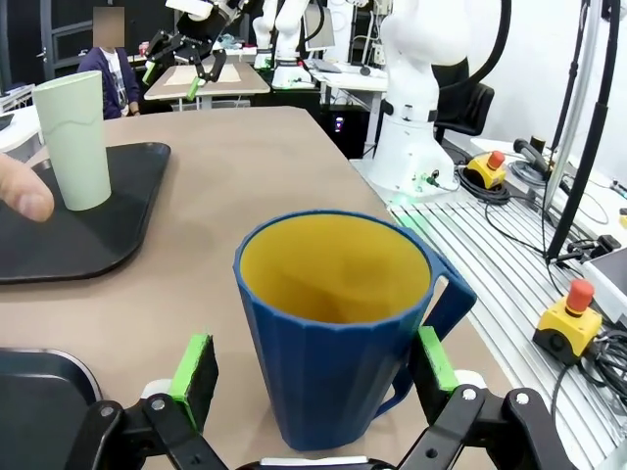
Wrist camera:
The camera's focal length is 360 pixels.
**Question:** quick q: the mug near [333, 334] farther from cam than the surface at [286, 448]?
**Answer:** No.

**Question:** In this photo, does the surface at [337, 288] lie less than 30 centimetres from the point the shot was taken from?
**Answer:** Yes.

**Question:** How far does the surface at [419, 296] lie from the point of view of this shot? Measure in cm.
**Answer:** 13.8 centimetres.

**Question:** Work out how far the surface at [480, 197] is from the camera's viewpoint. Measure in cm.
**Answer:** 77.9 centimetres.

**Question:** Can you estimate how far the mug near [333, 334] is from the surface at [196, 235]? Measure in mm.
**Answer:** 269 millimetres.

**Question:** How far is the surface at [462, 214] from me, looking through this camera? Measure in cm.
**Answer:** 71.6 centimetres.

